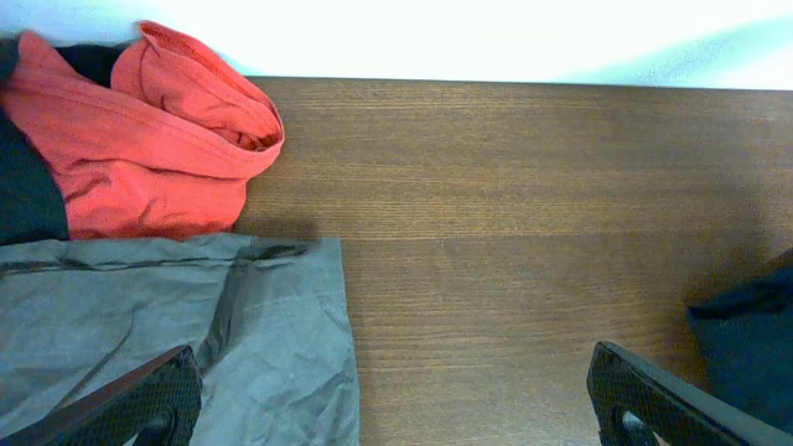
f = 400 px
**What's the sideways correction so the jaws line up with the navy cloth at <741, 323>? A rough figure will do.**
Right 29 centimetres.

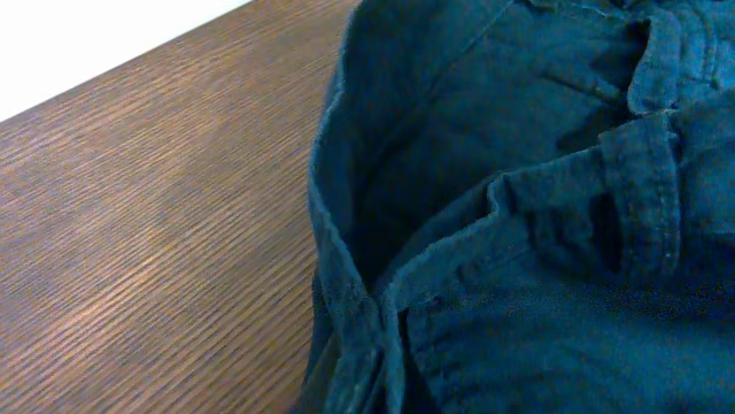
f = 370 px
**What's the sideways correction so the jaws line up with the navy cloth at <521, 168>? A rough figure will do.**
Right 6 centimetres.

